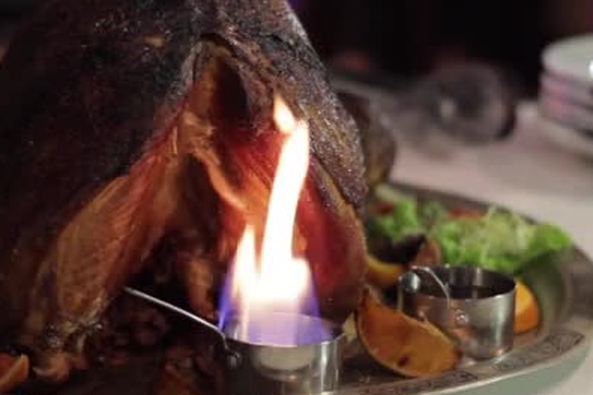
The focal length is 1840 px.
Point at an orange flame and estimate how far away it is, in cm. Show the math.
Pixel: (278, 235)
Edges: (248, 334), (284, 102)
Size in the image = √((284 − 248)² + (334 − 102)²) = 235 px
Real size ≈ 11.1 cm
Distance from the camera = focal length × real size ÷ size in the image = 1840 × 11.1 ÷ 235 = 86.9 cm
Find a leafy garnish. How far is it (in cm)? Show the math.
Pixel: (472, 233)
Edges: (376, 217), (566, 248)
Size in the image = √((566 − 376)² + (248 − 217)²) = 193 px
Real size ≈ 11.5 cm
Distance from the camera = focal length × real size ÷ size in the image = 1840 × 11.5 ÷ 193 = 109.6 cm
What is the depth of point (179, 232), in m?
0.922
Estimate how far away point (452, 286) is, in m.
0.972
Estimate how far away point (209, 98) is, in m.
0.873
